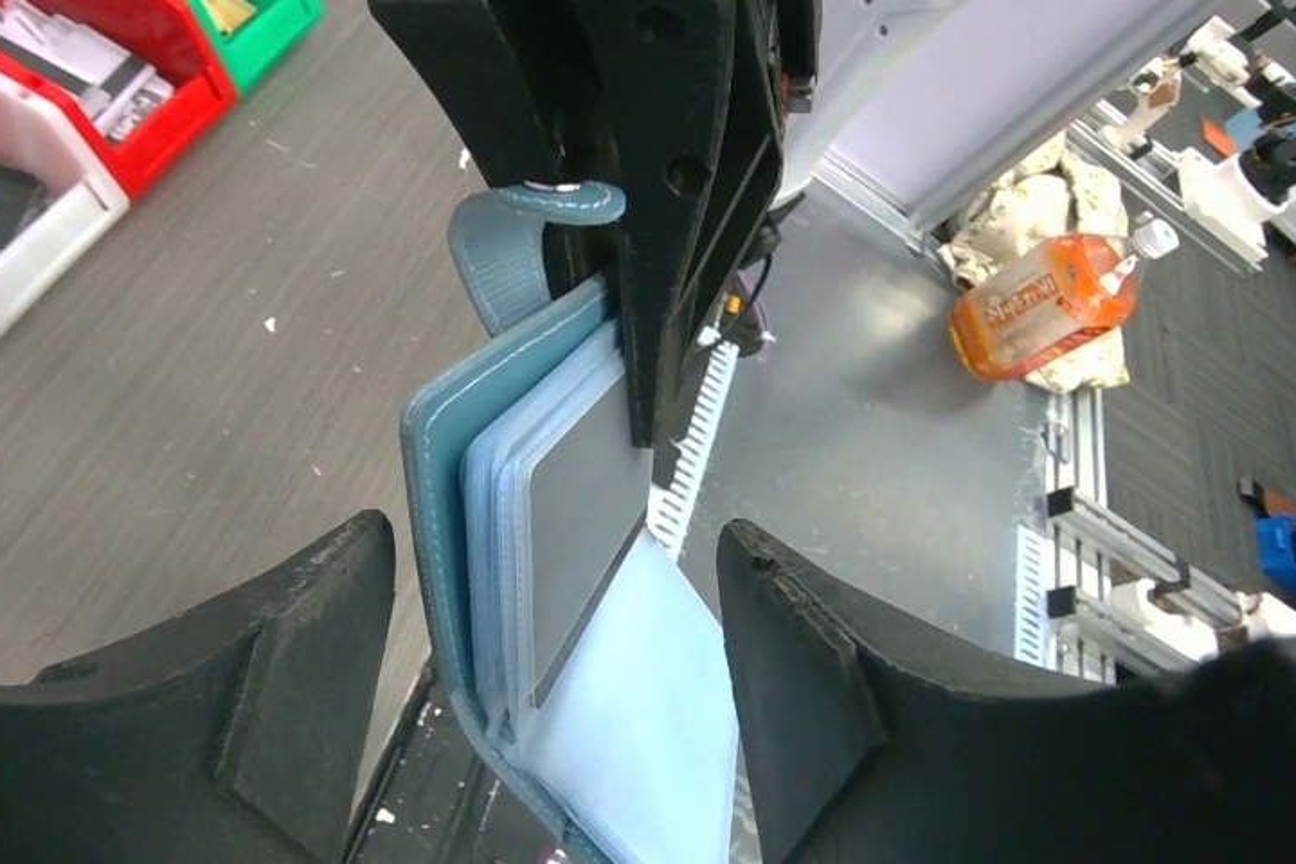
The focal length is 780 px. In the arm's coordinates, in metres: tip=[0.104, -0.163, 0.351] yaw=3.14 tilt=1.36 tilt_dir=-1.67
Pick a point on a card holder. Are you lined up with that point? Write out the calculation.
Card holder: pixel (434, 472)
Going straight down, the gripper lands at: (551, 529)
Error right in the picture ≈ -0.029 m
Error up in the picture ≈ -0.001 m
Picture right, in the arm's axes = (cos(yaw), sin(yaw)) = (cos(3.14), sin(3.14)) = (-1.000, 0.002)
Picture up, in the arm's axes = (-sin(yaw), cos(yaw)) = (-0.002, -1.000)
Move = error right × picture right + error up × picture up = -0.029 × (-1.000, 0.002) + (-0.001) × (-0.002, -1.000) = (0.029, 0.001) m
New position = tip + move = (0.104, -0.163) + (0.029, 0.001) = (0.133, -0.162) m
Distance to move = √(0.029² + 0.001²) = 0.029 m
Lined up (within 0.02 m)? 0.029 ≥ 0.02, so no
